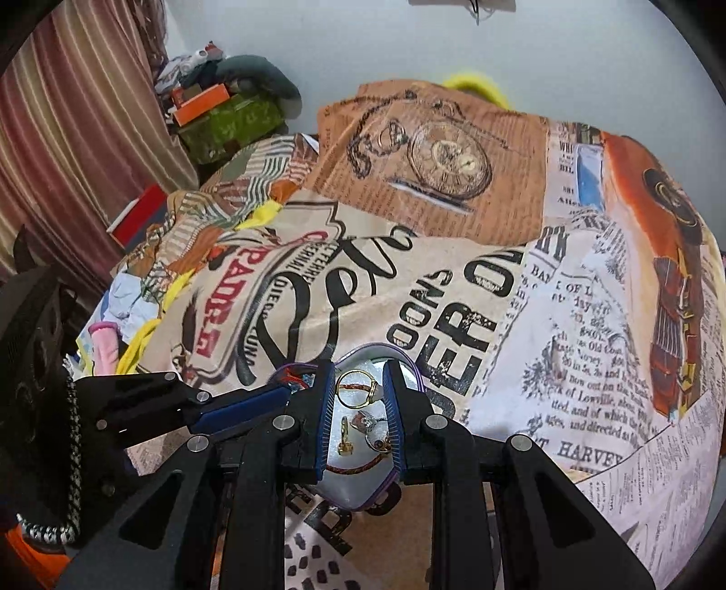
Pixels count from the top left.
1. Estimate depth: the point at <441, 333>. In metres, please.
0.186 m.
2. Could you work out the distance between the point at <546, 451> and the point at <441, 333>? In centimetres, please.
11.0 cm.
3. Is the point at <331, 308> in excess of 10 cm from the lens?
Yes.
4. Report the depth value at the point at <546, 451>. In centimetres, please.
12.0 cm.
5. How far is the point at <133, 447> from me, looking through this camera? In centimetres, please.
18.0 cm.
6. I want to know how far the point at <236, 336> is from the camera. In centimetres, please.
21.9 cm.
